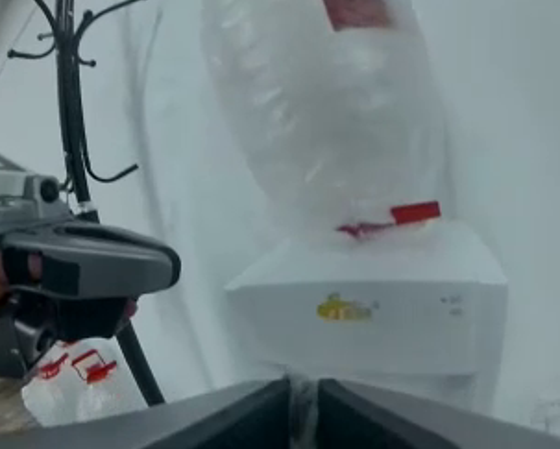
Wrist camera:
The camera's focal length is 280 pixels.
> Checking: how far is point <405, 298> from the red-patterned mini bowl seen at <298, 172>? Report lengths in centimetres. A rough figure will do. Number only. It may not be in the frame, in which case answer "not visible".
not visible
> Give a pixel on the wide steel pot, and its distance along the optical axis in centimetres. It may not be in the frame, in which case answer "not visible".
not visible
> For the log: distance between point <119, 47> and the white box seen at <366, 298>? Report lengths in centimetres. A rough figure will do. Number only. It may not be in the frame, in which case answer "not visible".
99
